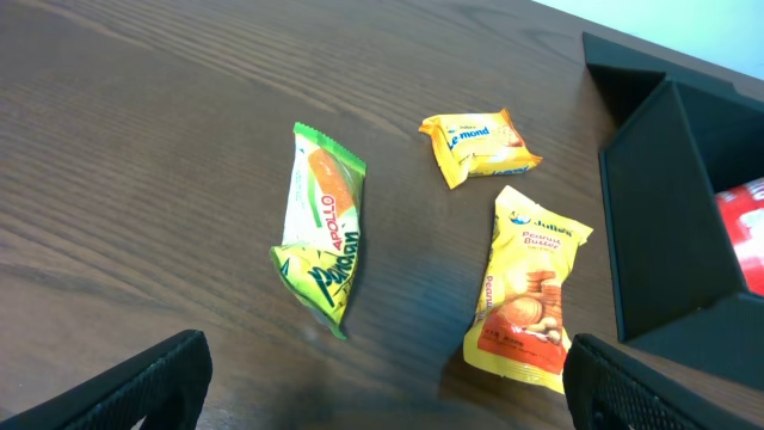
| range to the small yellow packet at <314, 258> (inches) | 7.7 |
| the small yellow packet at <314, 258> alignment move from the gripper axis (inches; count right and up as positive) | -1.4, -1.3 |
